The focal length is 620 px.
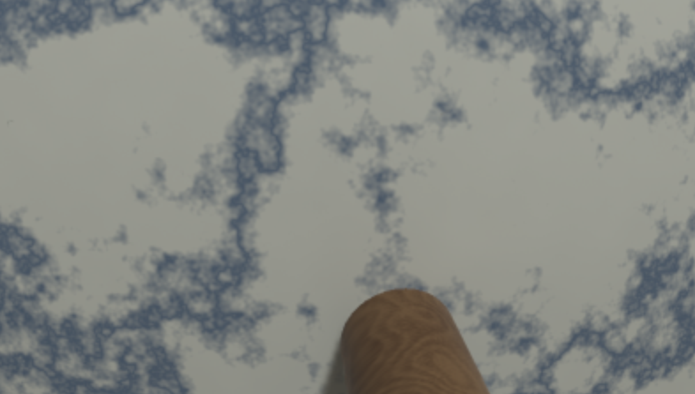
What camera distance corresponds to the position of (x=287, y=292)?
20.2 cm

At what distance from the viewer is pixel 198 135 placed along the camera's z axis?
0.595 feet

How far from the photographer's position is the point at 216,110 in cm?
18.0

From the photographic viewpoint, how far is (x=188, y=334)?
0.203 metres

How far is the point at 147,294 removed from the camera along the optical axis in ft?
0.643

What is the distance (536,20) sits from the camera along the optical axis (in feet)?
0.599

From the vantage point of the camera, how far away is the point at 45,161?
178 millimetres
